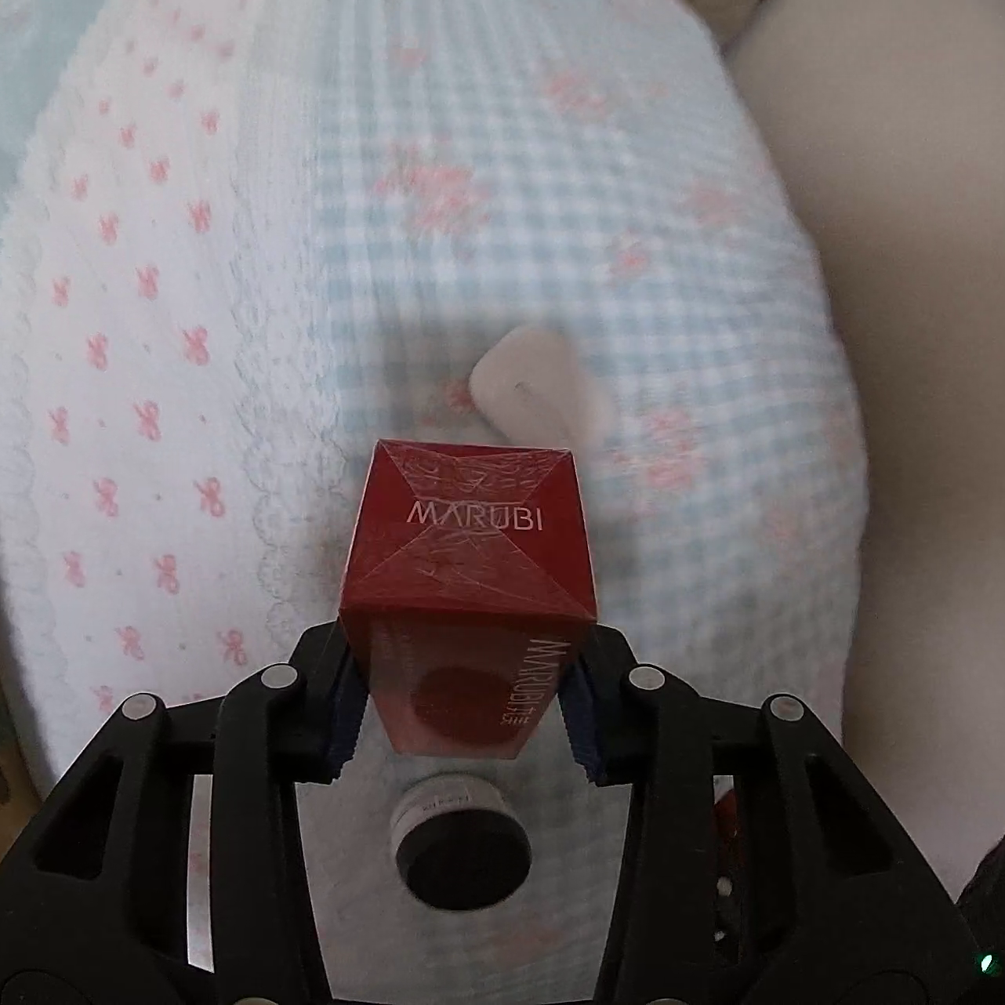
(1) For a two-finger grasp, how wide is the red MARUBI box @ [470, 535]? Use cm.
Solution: Around 4.4 centimetres.
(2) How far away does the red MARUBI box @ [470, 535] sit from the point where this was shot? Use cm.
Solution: Around 8.9 centimetres.
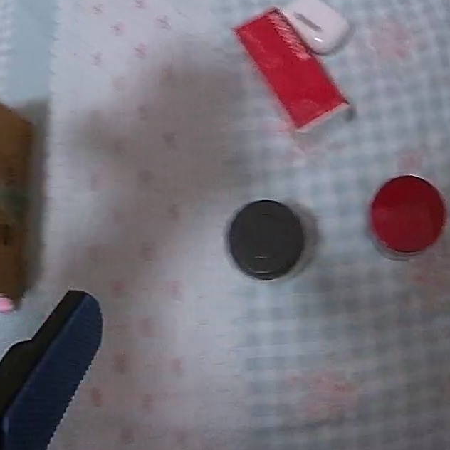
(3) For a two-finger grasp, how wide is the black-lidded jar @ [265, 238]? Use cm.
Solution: Around 5.1 centimetres.
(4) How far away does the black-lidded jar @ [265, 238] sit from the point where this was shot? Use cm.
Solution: Around 26.8 centimetres.
